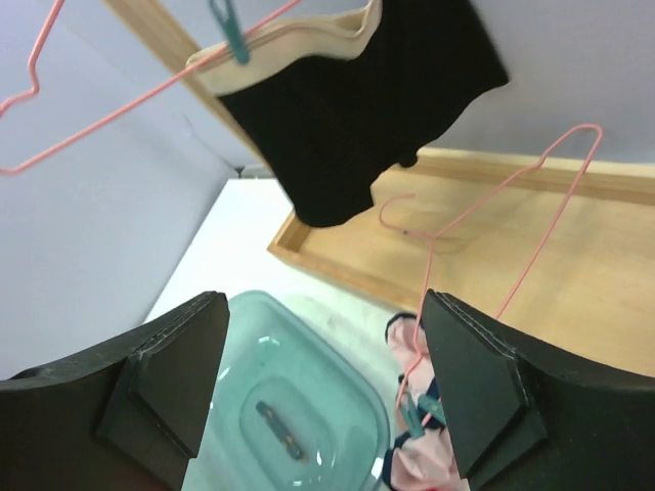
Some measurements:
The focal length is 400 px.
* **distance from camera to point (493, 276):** 48 cm
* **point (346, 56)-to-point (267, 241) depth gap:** 42 cm
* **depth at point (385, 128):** 41 cm
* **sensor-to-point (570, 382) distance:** 6 cm
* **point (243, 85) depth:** 35 cm
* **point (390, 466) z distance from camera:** 36 cm
